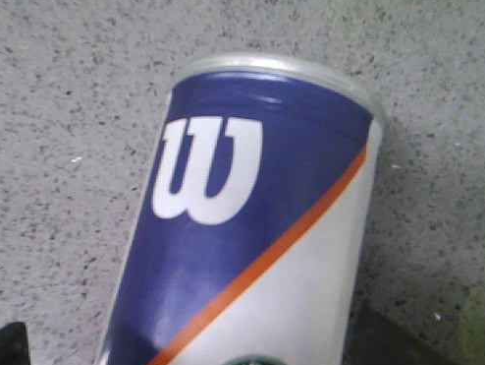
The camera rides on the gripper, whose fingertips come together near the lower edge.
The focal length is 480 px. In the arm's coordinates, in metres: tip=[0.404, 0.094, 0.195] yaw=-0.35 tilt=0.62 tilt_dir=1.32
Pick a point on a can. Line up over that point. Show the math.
Can: pixel (219, 358)
Spot straight below the gripper: (196, 351)
Error right in the picture ≈ 0.006 m
Error up in the picture ≈ -0.002 m
Picture right, in the arm's axes = (cos(yaw), sin(yaw)) = (cos(-0.35), sin(-0.35)) = (0.939, -0.343)
Picture up, in the arm's axes = (-sin(yaw), cos(yaw)) = (0.343, 0.939)
Move = error right × picture right + error up × picture up = 0.006 × (0.939, -0.343) + (-0.002) × (0.343, 0.939) = (0.005, -0.004) m
Goal = tip + move = (0.404, 0.094) + (0.005, -0.004) = (0.409, 0.090) m
Length of the move = √(0.005² + (-0.004)²) = 0.006 m
Lined up to begin with (within 0.02 m)? 0.006 < 0.02, so yes
